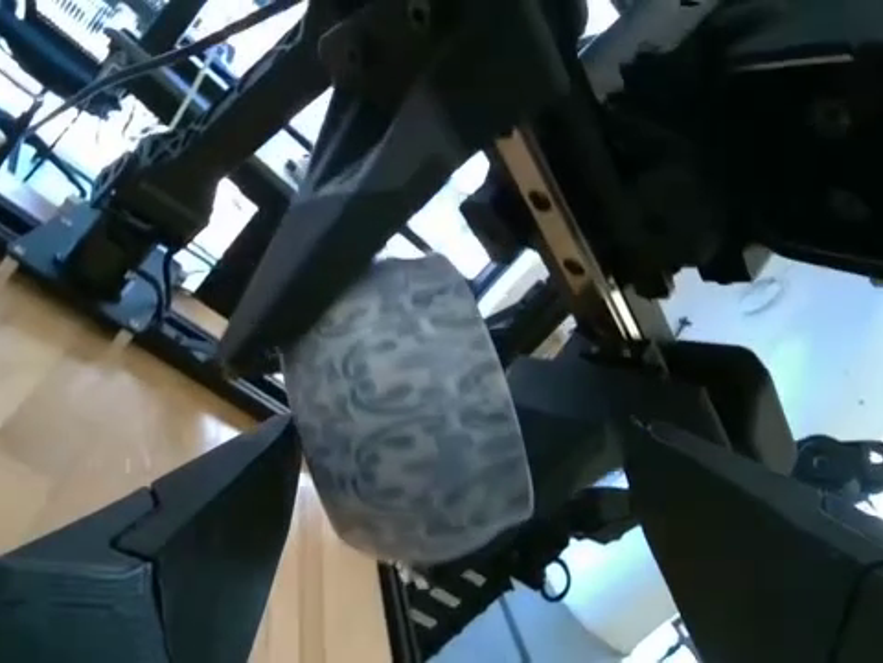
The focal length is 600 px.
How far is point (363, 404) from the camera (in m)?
0.100
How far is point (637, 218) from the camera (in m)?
0.141
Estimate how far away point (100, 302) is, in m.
0.531
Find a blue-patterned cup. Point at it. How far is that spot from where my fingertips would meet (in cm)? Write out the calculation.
Where the fingertips would meet: at (461, 441), depth: about 11.0 cm
Blue-patterned cup: at (403, 407), depth: about 9.8 cm
Ahead = object depth - fingertip depth = 9.8 - 11.0 = -1.2 cm
Right of the fingertips: about -1.1 cm
Down from the fingertips: about -0.7 cm
Distance = sqrt(ahead^2 + right^2 + down^2) = sqrt((-1.2)^2 + (-1.1)^2 + (-0.7)^2) = 1.8 cm
